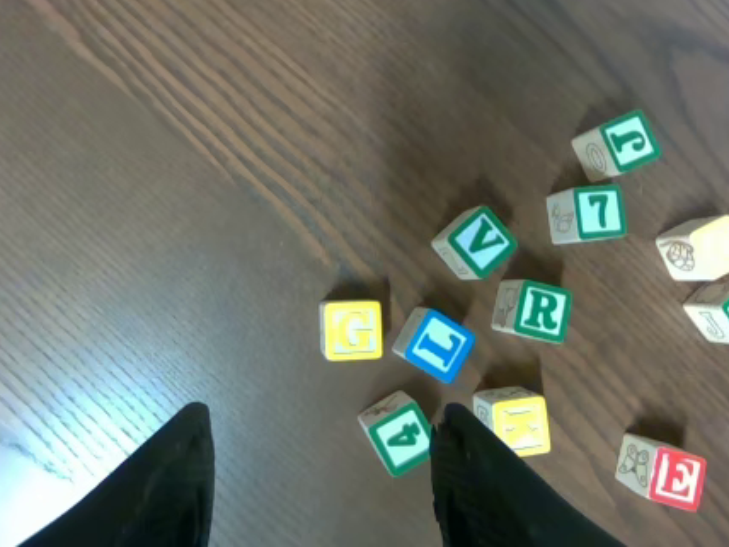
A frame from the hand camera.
If the hand sits mid-frame, which side of it, left or right, has less room to spare because of the block at (702,246)?
=> right
Starting at the yellow cube at (351,319) in the picture, which horizontal direction leads toward the block at (702,246), left or right?
=> right
